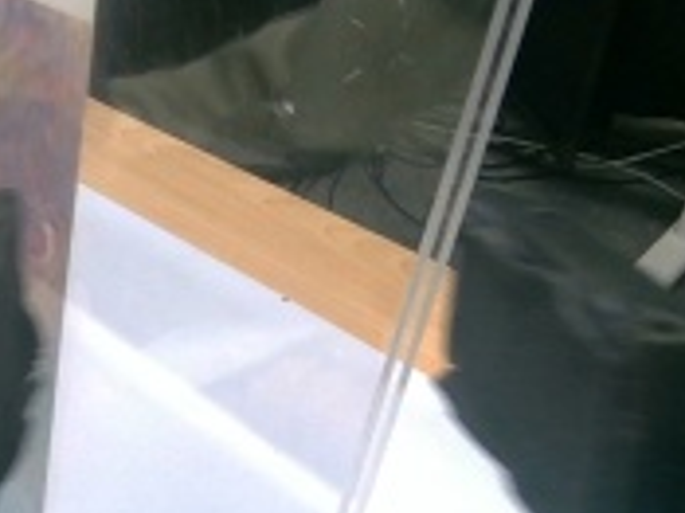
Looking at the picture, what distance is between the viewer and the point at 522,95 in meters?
1.890

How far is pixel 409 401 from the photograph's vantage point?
1.194ft

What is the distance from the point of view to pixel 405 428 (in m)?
0.352

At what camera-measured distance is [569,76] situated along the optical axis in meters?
1.756

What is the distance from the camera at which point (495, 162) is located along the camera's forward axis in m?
1.900

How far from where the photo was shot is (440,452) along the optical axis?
34.5 cm

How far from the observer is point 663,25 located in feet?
5.829

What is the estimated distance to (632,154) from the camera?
75.65 inches

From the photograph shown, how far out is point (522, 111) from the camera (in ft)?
6.243
